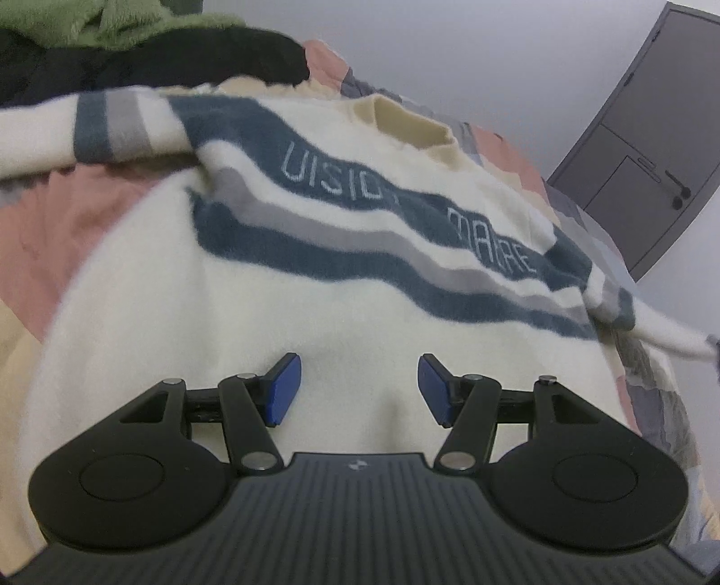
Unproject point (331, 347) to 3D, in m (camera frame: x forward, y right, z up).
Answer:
(0.187, -0.018, -0.035)

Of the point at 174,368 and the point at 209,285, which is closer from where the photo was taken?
the point at 174,368

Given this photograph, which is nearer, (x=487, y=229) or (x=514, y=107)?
(x=487, y=229)

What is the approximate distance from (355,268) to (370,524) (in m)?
0.200

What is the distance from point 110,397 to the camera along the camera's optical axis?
0.106 m

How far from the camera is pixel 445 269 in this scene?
289 mm

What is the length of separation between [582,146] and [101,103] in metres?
2.031

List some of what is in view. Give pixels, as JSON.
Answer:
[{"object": "patchwork bedspread", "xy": [40, 224]}]

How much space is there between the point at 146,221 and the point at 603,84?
2.078 meters

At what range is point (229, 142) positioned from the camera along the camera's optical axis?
0.225m

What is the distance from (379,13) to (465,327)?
1.594 metres

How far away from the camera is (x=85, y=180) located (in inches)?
7.04

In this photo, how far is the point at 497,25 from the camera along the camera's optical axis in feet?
3.798

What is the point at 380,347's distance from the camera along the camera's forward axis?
0.202 meters

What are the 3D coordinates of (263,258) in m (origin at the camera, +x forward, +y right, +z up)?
(0.210, -0.064, 0.017)

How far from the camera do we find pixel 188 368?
140mm

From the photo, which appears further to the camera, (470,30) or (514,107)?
(514,107)

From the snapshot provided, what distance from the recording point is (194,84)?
1.217ft
